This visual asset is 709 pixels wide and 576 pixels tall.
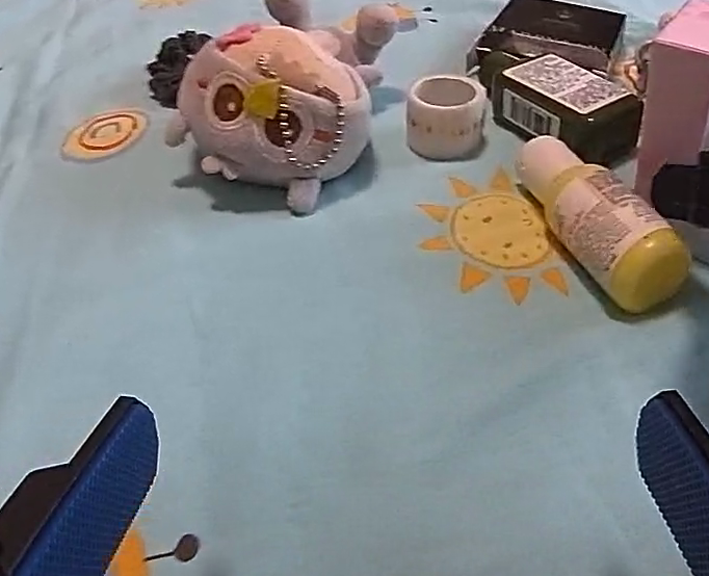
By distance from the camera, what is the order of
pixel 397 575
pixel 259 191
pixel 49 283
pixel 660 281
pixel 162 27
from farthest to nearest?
pixel 162 27 → pixel 259 191 → pixel 49 283 → pixel 660 281 → pixel 397 575

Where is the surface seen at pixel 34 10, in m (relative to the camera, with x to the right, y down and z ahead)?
(-0.256, -0.210, 0.425)

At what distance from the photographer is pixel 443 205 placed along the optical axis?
0.792 feet

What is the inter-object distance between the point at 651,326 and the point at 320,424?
10.9 cm

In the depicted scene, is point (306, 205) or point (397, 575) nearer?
point (397, 575)

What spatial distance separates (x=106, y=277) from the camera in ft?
0.710

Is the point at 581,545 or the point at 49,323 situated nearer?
the point at 581,545

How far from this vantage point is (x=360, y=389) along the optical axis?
0.183m

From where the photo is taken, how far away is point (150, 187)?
25.2cm

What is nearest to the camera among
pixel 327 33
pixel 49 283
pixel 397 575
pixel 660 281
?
pixel 397 575

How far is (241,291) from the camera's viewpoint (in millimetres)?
212

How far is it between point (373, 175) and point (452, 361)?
0.098 meters

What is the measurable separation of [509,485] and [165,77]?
253mm

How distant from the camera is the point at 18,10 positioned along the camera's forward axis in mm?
427

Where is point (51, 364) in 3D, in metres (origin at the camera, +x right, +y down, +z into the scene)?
(-0.098, 0.026, 0.190)

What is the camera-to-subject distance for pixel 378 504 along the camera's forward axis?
159mm

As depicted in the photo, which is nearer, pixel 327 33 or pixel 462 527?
pixel 462 527

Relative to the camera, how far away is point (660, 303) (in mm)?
198

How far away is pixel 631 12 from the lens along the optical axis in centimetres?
36.8

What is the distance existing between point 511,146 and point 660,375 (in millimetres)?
131

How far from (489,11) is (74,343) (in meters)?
0.324

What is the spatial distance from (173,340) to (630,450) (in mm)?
140

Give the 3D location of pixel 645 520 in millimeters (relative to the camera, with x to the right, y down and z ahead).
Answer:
(75, 63, 150)
